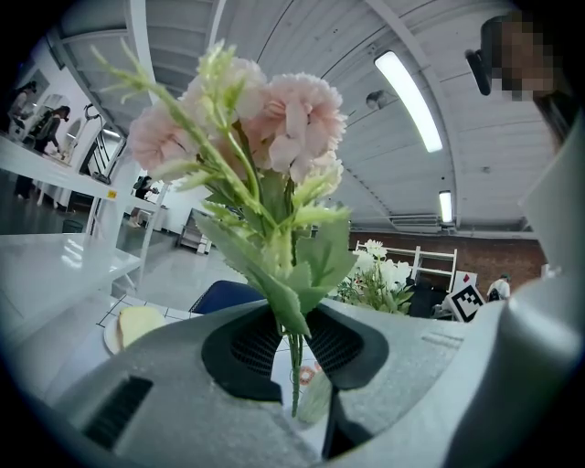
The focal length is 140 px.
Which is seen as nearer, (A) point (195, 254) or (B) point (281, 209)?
(B) point (281, 209)

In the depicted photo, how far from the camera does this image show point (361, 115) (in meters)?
1.36

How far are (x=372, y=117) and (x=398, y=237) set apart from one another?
3.60m

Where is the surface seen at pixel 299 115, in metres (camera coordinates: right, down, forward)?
(0.005, -0.075, 0.074)

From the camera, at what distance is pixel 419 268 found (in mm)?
2920

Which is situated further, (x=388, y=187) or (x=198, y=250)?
(x=198, y=250)

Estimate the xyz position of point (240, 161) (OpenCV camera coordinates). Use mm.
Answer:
(-35, -48, 86)

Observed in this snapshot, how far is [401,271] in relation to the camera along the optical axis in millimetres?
236

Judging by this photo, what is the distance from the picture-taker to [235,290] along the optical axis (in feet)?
1.83

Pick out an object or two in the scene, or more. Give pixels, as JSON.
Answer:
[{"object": "plate", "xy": [111, 335]}]

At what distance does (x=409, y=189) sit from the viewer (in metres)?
2.29

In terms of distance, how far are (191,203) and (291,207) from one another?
4.49 m

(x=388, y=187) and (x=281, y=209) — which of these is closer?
(x=281, y=209)

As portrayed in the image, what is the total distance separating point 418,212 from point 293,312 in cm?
436.3

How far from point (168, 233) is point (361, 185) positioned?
548.9cm

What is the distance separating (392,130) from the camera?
1358 mm

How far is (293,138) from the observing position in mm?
79

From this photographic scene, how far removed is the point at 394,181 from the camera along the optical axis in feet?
7.55
